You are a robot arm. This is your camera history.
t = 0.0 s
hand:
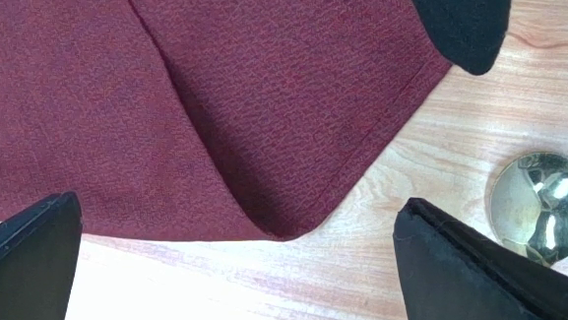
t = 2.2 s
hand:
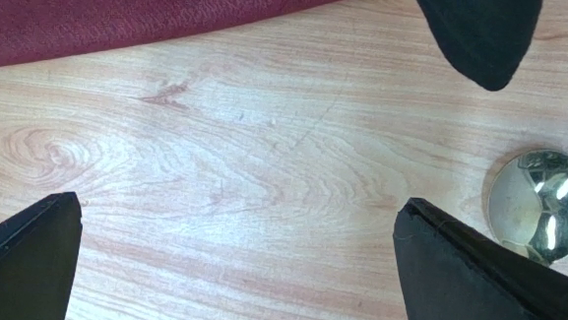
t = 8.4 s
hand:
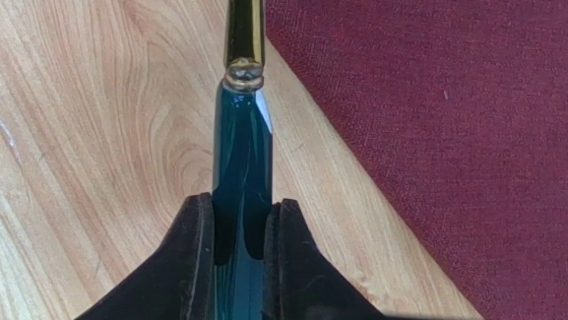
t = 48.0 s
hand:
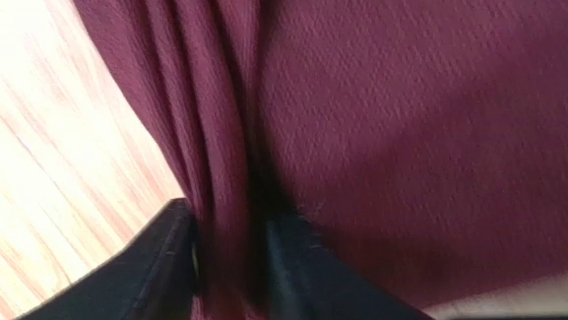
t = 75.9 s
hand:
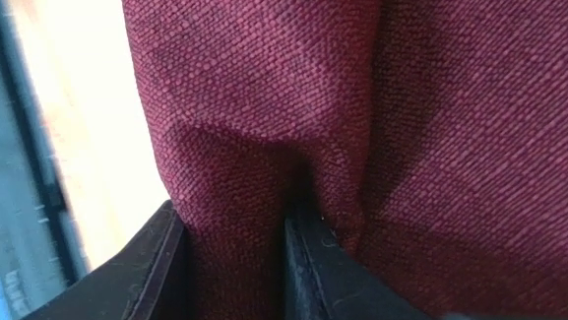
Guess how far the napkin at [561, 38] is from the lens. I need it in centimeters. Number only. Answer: 9.9
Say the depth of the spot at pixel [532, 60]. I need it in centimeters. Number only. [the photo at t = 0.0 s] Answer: 27.4
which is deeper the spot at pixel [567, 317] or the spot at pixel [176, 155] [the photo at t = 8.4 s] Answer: spot at pixel [567, 317]
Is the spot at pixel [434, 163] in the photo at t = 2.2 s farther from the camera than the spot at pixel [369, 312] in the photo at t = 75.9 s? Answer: yes
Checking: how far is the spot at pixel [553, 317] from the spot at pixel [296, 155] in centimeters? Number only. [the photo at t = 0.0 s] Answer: 21.7
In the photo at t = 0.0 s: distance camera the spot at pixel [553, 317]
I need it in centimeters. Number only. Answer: 8.2
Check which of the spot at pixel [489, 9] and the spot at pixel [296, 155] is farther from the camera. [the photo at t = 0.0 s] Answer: spot at pixel [296, 155]
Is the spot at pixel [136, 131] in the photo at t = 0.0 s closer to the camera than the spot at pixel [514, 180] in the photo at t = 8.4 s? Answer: no
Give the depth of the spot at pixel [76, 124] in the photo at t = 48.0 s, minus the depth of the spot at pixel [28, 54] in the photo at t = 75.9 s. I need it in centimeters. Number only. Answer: -10.9
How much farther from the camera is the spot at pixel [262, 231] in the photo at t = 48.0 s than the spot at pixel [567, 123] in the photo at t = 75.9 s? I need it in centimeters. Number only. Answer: 4.7
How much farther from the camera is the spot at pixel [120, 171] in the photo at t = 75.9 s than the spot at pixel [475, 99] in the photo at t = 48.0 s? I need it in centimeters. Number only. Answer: 11.3
